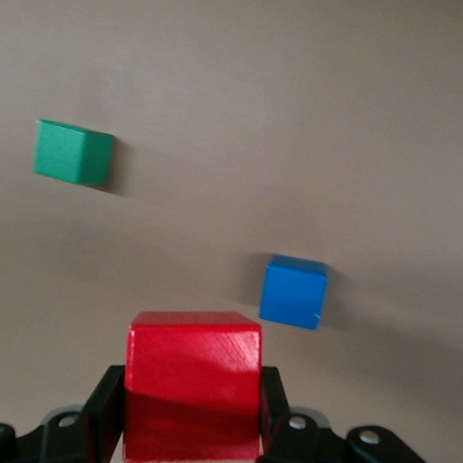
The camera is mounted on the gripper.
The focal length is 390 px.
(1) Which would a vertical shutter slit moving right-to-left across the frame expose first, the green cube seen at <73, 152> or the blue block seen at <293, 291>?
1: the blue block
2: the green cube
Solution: 1
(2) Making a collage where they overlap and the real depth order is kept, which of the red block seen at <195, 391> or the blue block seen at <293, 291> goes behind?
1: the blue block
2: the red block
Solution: 1
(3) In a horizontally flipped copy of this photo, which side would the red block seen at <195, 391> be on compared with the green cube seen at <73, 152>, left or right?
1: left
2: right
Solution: 1
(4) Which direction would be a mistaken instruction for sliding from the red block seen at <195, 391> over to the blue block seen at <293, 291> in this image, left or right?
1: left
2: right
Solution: 1
